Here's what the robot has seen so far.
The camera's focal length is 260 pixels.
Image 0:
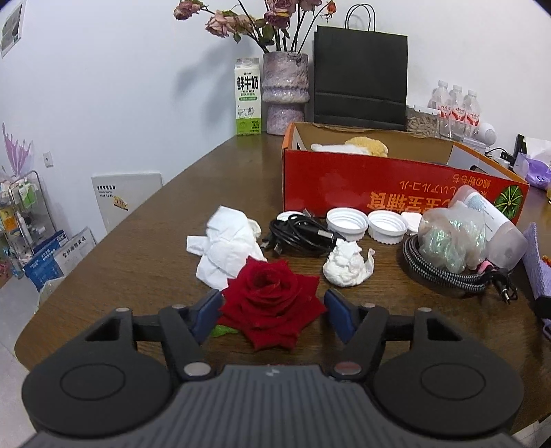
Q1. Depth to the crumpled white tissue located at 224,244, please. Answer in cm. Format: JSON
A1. {"result_cm": 16.8}

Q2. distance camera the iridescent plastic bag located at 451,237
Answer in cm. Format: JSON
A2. {"result_cm": 15.7}

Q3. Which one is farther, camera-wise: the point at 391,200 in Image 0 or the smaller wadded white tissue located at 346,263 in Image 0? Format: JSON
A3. {"result": "point at 391,200 in Image 0"}

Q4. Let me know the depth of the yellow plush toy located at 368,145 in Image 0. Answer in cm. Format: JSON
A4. {"result_cm": 34.3}

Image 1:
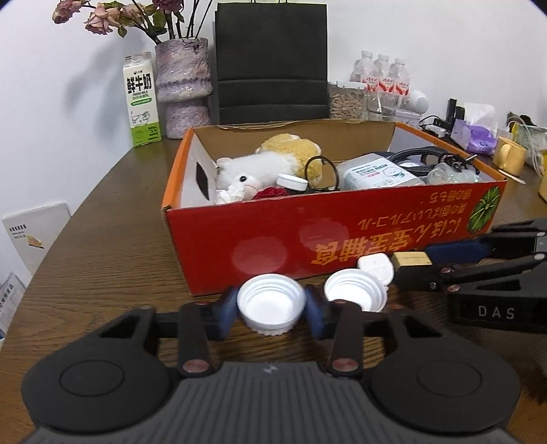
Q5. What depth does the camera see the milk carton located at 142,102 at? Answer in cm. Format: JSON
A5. {"result_cm": 48.7}

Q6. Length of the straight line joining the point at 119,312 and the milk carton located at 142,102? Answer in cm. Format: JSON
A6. {"result_cm": 52.0}

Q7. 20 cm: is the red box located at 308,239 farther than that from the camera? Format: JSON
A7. {"result": false}

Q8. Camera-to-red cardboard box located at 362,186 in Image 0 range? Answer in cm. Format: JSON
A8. {"result_cm": 24.0}

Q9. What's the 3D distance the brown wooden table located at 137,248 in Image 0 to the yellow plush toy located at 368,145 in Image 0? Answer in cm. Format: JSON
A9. {"result_cm": 32.8}

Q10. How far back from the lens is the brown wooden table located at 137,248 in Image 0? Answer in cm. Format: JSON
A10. {"result_cm": 22.7}

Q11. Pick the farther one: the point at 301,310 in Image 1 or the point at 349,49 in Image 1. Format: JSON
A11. {"result": "point at 349,49 in Image 1"}

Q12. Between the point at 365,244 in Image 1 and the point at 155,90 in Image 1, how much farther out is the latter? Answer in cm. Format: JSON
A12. {"result_cm": 31.4}

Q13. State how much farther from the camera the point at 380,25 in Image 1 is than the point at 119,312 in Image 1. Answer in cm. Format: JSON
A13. {"result_cm": 37.0}

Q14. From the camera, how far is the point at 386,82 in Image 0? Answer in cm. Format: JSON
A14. {"result_cm": 55.2}

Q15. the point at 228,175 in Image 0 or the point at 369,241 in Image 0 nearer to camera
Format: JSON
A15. {"result": "point at 369,241 in Image 0"}

